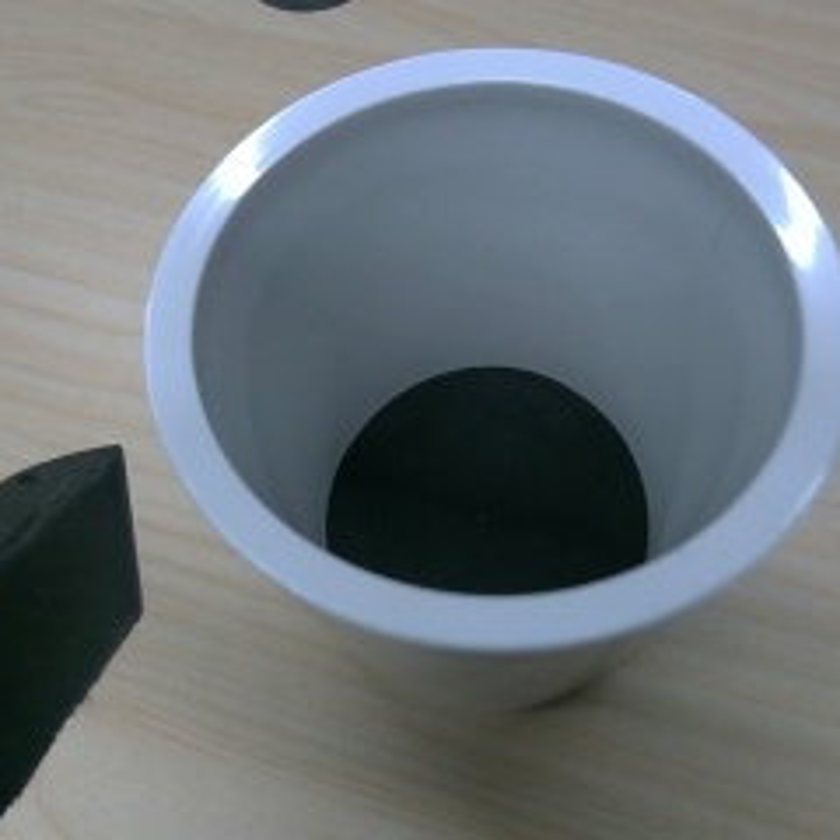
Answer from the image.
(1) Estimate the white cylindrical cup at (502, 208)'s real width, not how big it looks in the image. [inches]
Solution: approx. 3.6 in
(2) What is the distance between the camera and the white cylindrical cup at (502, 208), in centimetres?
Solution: approx. 13.9 cm
